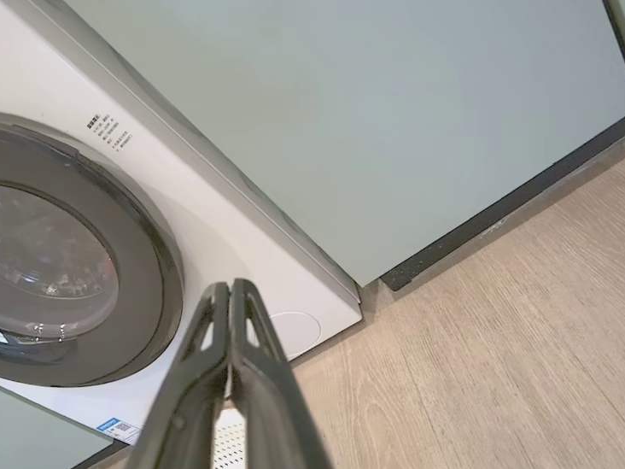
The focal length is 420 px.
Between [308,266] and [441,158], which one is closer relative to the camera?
[441,158]

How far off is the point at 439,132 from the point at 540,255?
23.9cm

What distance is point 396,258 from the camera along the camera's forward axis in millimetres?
656

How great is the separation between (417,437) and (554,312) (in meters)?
0.232

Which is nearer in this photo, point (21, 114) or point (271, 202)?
point (21, 114)

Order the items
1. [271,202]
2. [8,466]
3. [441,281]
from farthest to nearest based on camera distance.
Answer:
[8,466]
[441,281]
[271,202]

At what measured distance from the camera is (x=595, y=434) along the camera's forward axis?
18.68 inches

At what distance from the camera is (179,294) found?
0.555m

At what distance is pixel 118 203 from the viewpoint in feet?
1.526

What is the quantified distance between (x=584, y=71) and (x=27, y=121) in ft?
2.133

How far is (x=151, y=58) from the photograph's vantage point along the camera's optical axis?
1.371ft

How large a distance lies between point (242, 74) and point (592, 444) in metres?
0.526

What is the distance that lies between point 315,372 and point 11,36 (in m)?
0.663

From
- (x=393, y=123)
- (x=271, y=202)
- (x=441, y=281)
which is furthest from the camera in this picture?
(x=441, y=281)

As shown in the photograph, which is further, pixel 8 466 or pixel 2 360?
pixel 8 466

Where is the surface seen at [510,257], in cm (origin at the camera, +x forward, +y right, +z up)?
(66.5, 28.0, -3.4)

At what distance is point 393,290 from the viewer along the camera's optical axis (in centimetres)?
74.7

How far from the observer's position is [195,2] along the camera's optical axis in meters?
0.399

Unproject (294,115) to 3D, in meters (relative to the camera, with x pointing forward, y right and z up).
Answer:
(0.491, -0.022, 0.139)

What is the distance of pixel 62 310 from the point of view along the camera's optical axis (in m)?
0.632

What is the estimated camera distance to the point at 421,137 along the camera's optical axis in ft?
1.789

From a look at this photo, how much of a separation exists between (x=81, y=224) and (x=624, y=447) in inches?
25.75

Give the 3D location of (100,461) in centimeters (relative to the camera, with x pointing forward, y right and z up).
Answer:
(97.1, -53.1, -58.2)
